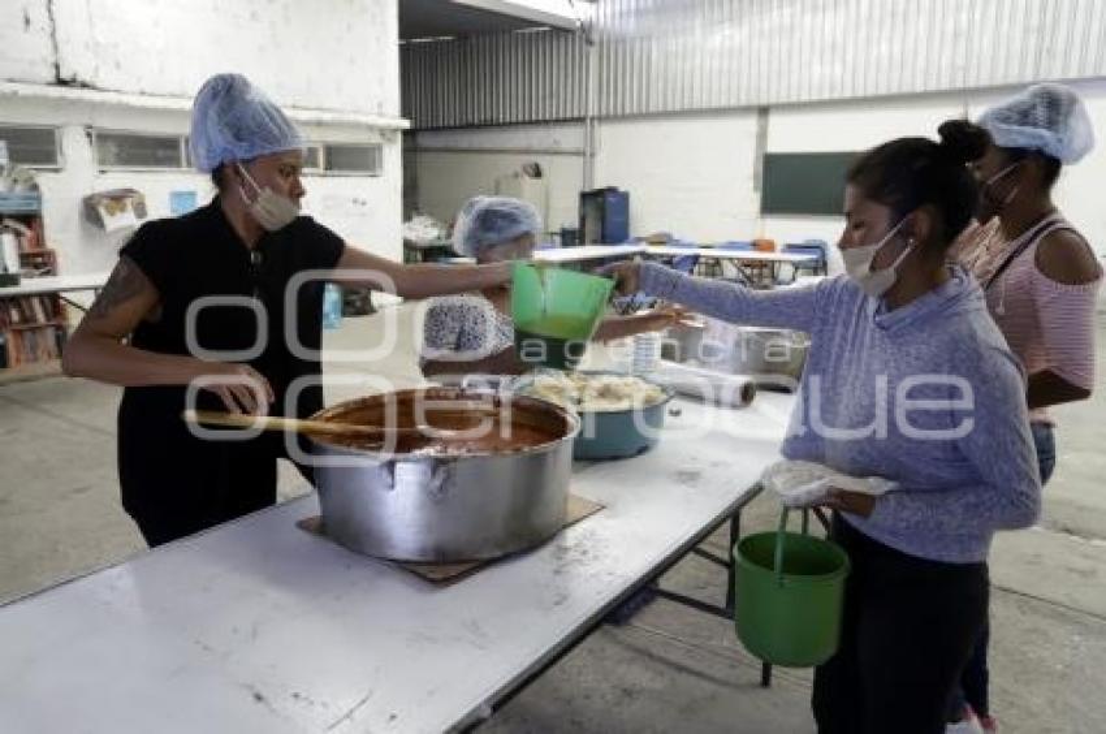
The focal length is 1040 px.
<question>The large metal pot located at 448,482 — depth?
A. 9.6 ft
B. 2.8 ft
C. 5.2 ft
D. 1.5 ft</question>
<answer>C.</answer>
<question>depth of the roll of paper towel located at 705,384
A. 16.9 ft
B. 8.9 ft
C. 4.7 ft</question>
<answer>B.</answer>
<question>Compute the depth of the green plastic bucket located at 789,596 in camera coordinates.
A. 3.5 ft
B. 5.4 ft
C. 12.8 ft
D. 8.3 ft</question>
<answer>B.</answer>
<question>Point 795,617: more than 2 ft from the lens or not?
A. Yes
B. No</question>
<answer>A.</answer>
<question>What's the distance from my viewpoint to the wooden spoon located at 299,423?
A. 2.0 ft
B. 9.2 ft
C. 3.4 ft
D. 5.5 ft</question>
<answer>D.</answer>
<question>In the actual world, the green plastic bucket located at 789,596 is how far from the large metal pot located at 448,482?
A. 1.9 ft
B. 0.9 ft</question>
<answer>A.</answer>
